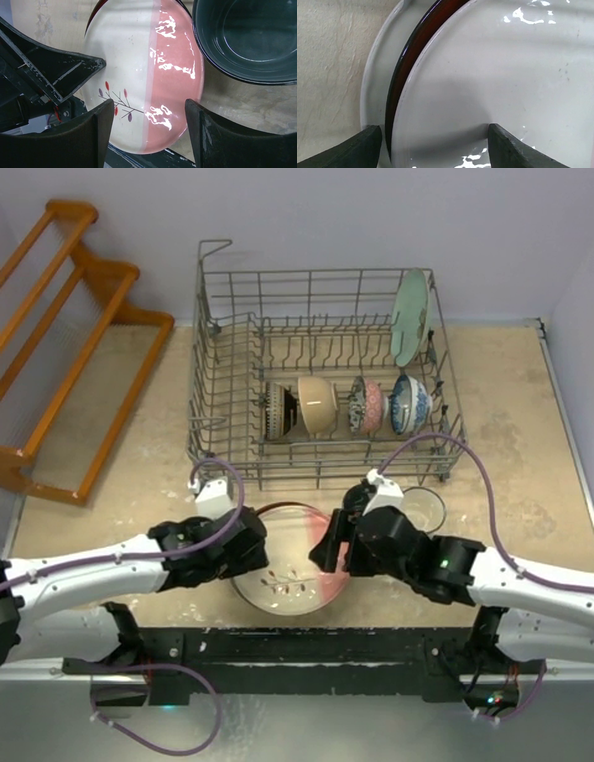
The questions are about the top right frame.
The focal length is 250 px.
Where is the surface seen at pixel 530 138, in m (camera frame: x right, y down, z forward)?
(0.055, 0.035, 0.159)

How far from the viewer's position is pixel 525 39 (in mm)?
145

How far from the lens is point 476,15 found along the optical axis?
0.13m

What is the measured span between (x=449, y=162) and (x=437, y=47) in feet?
0.23

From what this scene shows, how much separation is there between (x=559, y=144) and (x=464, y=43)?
0.10 meters

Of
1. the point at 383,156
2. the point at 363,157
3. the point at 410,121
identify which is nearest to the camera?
the point at 363,157

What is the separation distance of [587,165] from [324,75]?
19.0 cm

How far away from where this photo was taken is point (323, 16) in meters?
0.14

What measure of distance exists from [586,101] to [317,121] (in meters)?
0.18

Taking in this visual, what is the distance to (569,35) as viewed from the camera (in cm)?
15.1

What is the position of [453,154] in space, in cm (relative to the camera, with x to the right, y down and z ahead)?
(0.5, 4.2, 14.7)

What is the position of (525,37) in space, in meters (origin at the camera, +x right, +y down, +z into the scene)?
(0.047, -0.027, 0.144)

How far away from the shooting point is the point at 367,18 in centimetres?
14.9

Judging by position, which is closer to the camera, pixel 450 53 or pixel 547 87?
pixel 450 53

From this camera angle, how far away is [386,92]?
160mm

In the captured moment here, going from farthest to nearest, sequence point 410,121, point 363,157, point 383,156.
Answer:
point 383,156 > point 410,121 > point 363,157

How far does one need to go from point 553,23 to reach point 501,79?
4.5 centimetres

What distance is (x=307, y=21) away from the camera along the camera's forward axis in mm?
141

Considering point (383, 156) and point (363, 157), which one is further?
point (383, 156)

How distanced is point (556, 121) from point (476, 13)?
0.292 ft

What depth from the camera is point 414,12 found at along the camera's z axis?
150 mm

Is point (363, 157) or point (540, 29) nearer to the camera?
point (363, 157)

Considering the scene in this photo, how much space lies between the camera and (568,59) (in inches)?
6.08
